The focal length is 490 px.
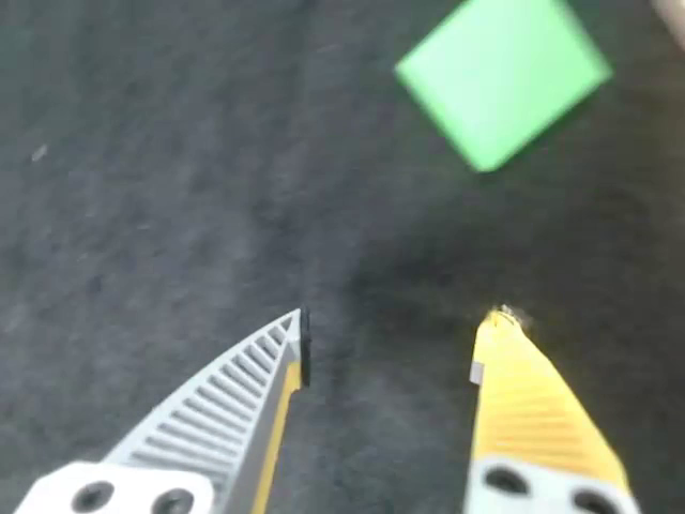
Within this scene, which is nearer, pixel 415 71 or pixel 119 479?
pixel 119 479

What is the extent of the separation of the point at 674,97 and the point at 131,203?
14.6 cm

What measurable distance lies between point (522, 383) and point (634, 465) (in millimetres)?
80

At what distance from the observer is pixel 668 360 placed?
0.453 ft

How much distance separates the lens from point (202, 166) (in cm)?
13.3

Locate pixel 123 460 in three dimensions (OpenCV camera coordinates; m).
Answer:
(-0.033, 0.034, 0.079)

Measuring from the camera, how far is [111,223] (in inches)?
5.47

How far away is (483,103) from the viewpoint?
0.121 meters

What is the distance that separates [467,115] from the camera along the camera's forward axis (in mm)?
123

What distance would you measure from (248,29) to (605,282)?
116 mm

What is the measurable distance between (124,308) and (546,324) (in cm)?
12.2

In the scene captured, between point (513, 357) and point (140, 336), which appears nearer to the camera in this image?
point (513, 357)

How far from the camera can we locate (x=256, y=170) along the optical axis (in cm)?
13.3

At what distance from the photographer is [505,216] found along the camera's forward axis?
131 millimetres

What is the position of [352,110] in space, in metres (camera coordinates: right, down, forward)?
(0.006, -0.037, 0.128)

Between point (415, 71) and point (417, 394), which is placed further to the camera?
point (417, 394)

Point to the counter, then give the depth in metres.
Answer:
[161,161], 0.134 metres

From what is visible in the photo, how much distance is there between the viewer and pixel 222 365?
0.102 metres
